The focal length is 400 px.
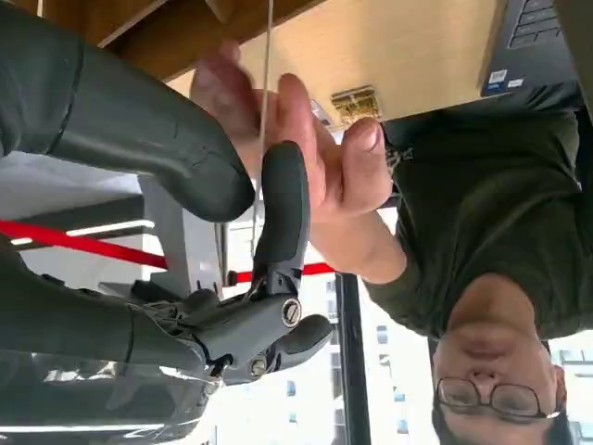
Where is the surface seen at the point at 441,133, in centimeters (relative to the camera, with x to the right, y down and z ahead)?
(29.5, -18.2, 85.3)

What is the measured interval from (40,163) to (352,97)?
2.499 m

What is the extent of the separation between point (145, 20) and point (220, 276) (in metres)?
1.251

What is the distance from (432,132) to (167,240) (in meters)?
0.835

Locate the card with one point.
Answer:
(267, 103)

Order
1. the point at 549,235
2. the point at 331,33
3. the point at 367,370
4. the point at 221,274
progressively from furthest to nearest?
the point at 367,370
the point at 221,274
the point at 549,235
the point at 331,33

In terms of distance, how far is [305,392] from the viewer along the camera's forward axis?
3153 millimetres

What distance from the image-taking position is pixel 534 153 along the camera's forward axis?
0.793 metres

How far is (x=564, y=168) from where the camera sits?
0.798 metres

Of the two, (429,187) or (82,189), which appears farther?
(82,189)

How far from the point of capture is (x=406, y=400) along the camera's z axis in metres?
2.957

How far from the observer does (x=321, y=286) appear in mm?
3308

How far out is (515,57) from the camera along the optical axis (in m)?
0.453

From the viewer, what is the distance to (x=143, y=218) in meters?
3.011

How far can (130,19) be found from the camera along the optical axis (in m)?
0.200

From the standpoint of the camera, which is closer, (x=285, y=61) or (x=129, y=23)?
(x=129, y=23)

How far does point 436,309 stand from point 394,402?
8.370ft

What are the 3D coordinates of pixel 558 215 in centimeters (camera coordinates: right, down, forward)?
(45.2, -1.2, 73.5)
